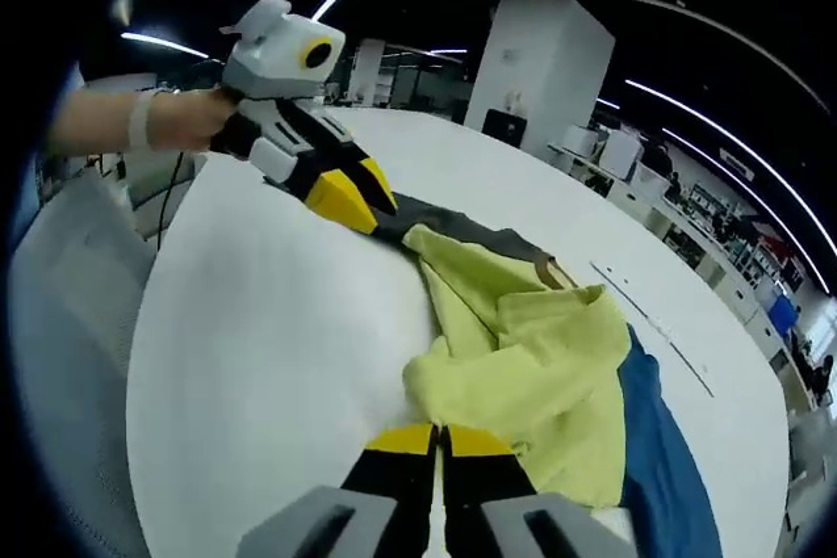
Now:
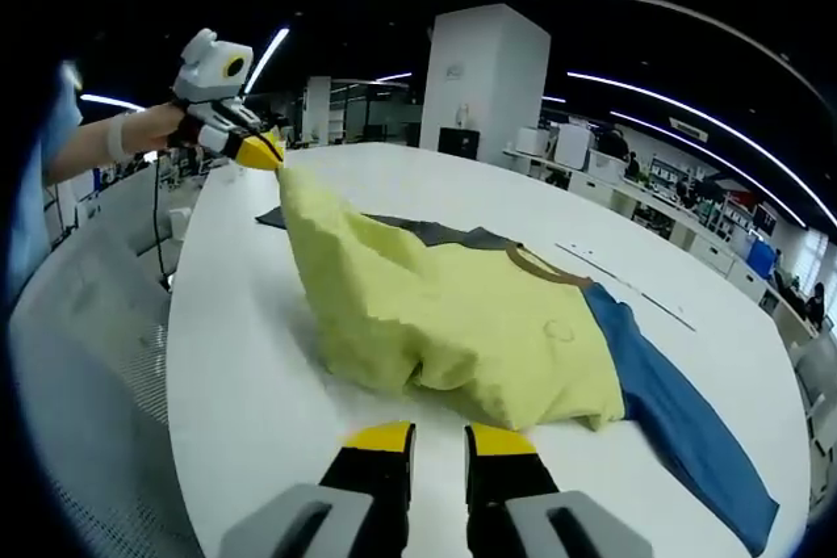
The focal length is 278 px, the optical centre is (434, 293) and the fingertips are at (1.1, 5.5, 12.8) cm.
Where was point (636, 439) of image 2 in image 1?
[623, 528]
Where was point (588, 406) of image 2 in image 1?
[583, 493]
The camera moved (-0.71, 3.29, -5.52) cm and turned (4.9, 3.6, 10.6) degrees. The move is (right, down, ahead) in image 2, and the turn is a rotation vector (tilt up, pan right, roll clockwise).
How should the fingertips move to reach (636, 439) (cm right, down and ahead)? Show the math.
Same point in image 1: (623, 528)
Lens distortion: too large to triangulate
Estimated depth ≈ 15.9 cm
Right of the camera ≈ 16.5 cm
Down from the camera ≈ 12.0 cm
From the fingertips = (right, down, depth) - fingertips = (16.5, 12.0, 15.9) - (1.1, 5.5, 12.8) = (15.4, 6.5, 3.1) cm
Between the fingers? no
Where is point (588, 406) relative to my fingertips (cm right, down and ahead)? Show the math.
Same point in image 1: (583, 493)
Lens distortion: too large to triangulate
Estimated depth ≈ 17.5 cm
Right of the camera ≈ 11.6 cm
Down from the camera ≈ 8.6 cm
From the fingertips = (right, down, depth) - fingertips = (11.6, 8.6, 17.5) - (1.1, 5.5, 12.8) = (10.5, 3.1, 4.7) cm
Between the fingers? no
